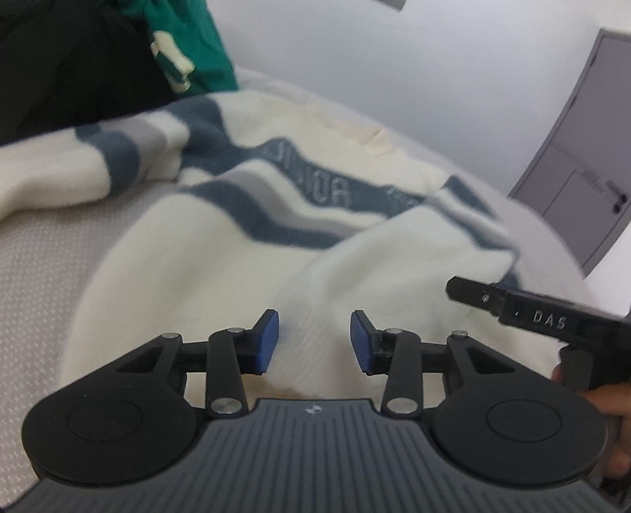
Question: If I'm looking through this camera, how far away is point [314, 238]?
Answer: 267 mm.

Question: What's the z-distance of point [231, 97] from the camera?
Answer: 359 mm.

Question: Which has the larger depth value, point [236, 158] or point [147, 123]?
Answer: Point [236, 158].

